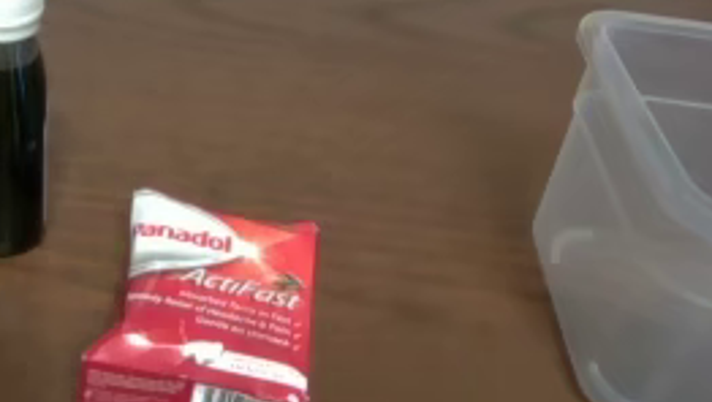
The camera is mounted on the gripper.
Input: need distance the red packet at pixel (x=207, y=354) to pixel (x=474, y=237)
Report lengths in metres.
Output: Just about 0.163 m.
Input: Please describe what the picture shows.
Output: The picture shows a crumpled red and white Panadol ActiFast packet on a brown wood-grain surface, with part of a dark bottle with a white cap on the left and part of a translucent plastic container on the right.
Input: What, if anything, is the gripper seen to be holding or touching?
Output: No gripper is visible in the photograph, and nothing is seen being held or touched by one.
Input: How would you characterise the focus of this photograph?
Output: The photograph is somewhat soft and blurry, so the finer printed text is difficult to read.
